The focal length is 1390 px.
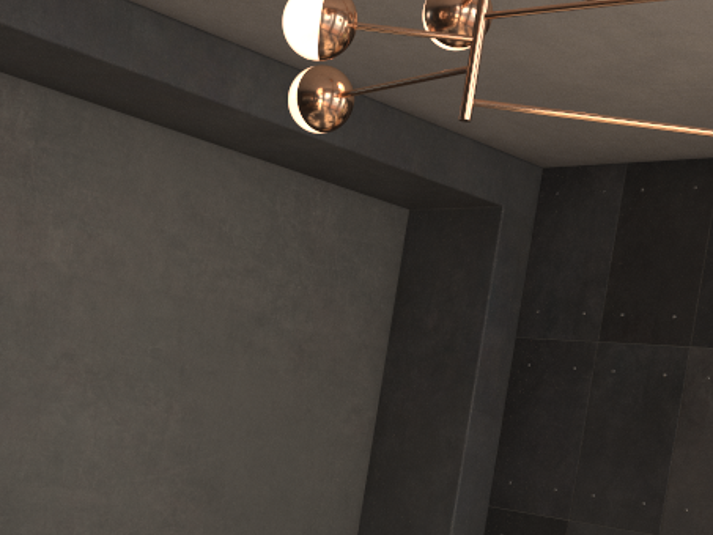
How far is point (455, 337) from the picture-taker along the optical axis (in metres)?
8.34

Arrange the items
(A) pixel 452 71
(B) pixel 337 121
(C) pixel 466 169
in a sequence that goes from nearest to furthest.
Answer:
1. (A) pixel 452 71
2. (B) pixel 337 121
3. (C) pixel 466 169

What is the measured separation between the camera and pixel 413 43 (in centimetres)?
649

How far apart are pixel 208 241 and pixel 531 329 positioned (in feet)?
6.61

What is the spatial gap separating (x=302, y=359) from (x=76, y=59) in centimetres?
255

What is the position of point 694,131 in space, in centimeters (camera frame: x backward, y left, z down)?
(-361, -83, -33)

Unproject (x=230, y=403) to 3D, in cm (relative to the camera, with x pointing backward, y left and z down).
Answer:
(-782, 71, 76)

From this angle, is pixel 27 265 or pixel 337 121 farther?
pixel 27 265

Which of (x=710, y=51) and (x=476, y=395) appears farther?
(x=476, y=395)

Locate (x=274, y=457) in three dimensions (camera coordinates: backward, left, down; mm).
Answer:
(-8059, 473, 1100)

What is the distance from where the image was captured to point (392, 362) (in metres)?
8.65

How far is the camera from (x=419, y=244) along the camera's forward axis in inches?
343

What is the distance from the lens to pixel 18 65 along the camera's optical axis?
6.61 meters

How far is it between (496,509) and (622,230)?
5.74ft

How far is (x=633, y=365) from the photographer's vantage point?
7796 millimetres

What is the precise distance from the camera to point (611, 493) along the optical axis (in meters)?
7.71

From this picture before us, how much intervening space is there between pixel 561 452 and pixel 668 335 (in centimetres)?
90

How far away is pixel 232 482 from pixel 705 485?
8.43 ft

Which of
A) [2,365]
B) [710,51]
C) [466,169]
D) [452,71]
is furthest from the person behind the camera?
[466,169]

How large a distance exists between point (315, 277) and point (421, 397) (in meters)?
0.97

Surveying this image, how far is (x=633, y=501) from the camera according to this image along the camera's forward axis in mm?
7602

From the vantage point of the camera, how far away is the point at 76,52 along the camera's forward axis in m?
6.25
